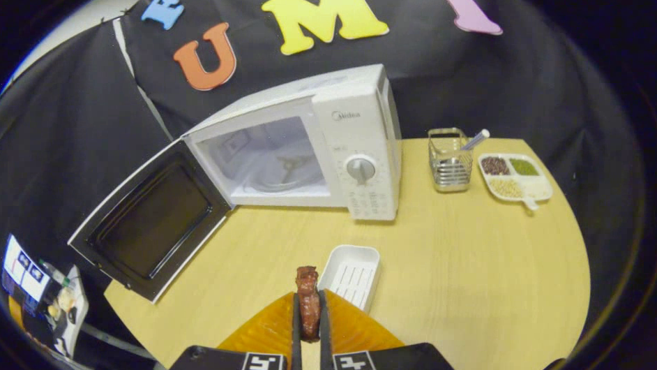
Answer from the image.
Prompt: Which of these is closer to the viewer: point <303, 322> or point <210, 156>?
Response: Comparing point <303, 322> and point <210, 156>, the smaller distance from the camera belongs to point <303, 322>.

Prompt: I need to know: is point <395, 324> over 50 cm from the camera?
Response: nope

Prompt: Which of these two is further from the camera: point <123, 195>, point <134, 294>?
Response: Out of point <123, 195> and point <134, 294>, the one further from the camera is point <134, 294>.

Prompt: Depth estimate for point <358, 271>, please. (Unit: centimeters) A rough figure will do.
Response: The distance between the lens and point <358, 271> is 29 cm.

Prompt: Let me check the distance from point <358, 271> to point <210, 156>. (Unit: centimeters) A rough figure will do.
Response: The actual distance between point <358, 271> and point <210, 156> is close to 42 cm.

